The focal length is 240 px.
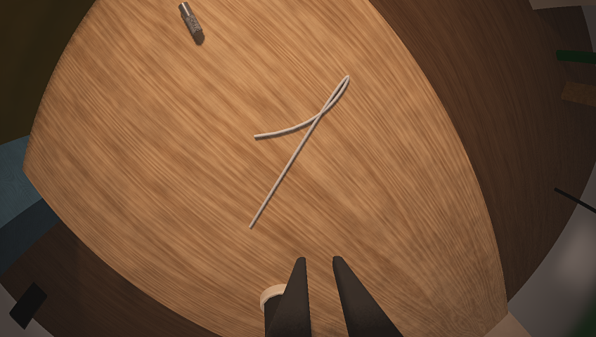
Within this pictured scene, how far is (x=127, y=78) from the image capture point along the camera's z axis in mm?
253

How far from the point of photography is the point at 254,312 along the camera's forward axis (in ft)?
1.364

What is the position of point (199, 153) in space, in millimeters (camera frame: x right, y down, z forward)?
(-135, -21, 303)

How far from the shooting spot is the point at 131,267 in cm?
34.8

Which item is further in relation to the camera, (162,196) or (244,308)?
(244,308)

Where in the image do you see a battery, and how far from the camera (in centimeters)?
(190, 18), 23.2 centimeters

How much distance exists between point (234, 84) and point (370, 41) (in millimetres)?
195

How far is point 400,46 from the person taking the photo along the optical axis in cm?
29.0

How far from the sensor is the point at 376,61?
0.965ft

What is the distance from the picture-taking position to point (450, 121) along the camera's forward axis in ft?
1.111

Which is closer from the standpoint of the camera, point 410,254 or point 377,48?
point 377,48

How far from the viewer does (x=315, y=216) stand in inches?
14.08

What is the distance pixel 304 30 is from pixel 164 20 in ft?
0.634

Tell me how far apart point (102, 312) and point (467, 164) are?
2.578 m

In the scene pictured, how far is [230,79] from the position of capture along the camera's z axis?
0.279 metres

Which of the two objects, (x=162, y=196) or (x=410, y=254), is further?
(x=410, y=254)

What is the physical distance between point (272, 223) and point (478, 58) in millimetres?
1519

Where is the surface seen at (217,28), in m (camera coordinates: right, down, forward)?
(-0.104, -0.181, 0.254)
